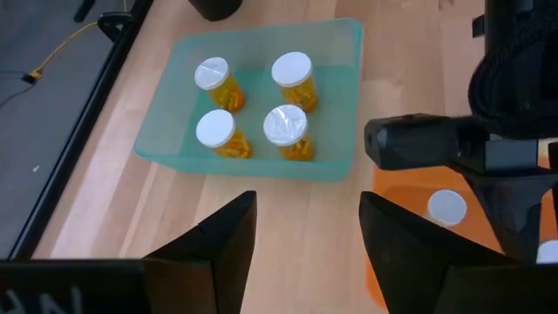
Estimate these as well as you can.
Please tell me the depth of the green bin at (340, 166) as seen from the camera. 265 mm
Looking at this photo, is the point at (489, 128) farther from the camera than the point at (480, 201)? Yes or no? no
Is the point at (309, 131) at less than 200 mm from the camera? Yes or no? no
